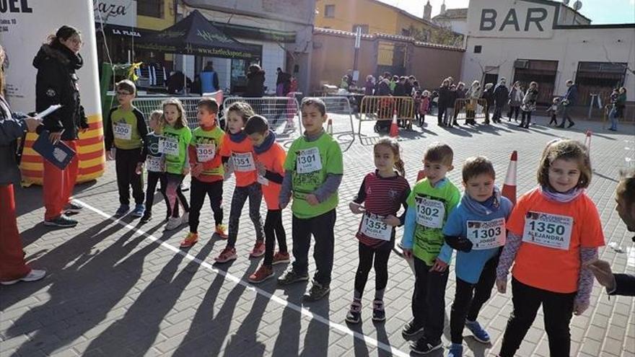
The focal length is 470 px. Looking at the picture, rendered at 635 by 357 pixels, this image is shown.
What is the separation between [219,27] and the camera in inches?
871

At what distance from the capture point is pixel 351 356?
11.3 feet

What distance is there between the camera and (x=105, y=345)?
11.2 ft

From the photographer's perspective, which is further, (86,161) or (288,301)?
(86,161)

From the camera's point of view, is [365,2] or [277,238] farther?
[365,2]

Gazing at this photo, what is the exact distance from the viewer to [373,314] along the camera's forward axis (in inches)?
157

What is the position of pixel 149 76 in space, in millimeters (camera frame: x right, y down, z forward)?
(-6638, -4009, 18625)

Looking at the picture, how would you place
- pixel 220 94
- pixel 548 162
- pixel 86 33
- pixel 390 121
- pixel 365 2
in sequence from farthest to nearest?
pixel 365 2 → pixel 390 121 → pixel 220 94 → pixel 86 33 → pixel 548 162

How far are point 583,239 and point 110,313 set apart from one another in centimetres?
350

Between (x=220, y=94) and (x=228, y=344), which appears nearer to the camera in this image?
(x=228, y=344)

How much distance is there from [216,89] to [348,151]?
5395mm

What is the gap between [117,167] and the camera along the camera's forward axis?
6.13 meters

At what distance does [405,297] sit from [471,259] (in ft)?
4.52

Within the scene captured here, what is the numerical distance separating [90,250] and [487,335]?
4037 millimetres

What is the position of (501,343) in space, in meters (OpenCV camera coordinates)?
(1.30, 1.16, 3.33)

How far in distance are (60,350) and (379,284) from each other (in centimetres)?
243

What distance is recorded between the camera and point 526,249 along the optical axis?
116 inches

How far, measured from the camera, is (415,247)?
349cm

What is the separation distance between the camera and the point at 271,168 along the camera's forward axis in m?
4.52

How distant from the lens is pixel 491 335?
3846 millimetres

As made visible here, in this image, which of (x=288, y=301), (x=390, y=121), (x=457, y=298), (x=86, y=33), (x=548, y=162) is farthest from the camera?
(x=390, y=121)

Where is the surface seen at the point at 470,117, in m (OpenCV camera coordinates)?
(6.35, -2.51, 19.58)

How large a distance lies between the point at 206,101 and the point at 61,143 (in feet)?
5.31
